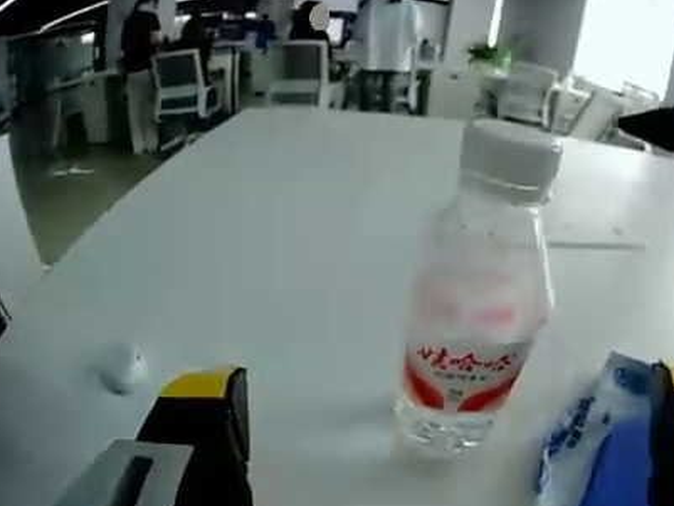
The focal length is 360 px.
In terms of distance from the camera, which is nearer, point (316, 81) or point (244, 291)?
point (244, 291)

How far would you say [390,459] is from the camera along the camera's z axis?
179 millimetres

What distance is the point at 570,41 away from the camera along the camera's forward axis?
3.18m

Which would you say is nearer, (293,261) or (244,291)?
(244,291)

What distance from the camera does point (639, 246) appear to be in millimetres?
347

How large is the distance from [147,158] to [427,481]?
10.879 ft

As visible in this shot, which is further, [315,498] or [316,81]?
[316,81]

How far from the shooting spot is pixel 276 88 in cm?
240.2

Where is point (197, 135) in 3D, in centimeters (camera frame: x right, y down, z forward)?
(-121.2, -91.2, 270.5)

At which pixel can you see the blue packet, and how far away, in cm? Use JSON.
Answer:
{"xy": [597, 486], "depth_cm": 12.9}

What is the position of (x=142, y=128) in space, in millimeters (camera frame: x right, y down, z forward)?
(-1842, -1015, 2747)

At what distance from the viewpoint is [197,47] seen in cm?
234.5

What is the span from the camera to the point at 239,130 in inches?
28.43

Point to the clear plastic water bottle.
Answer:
[473, 293]

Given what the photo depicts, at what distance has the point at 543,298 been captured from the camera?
0.11 metres

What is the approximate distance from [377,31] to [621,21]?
268.4 centimetres

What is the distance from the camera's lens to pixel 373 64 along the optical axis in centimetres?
234.8

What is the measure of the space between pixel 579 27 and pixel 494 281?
190.27 inches

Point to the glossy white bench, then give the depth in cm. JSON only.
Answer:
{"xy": [286, 242], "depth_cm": 36.6}

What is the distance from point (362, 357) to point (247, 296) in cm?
11.2
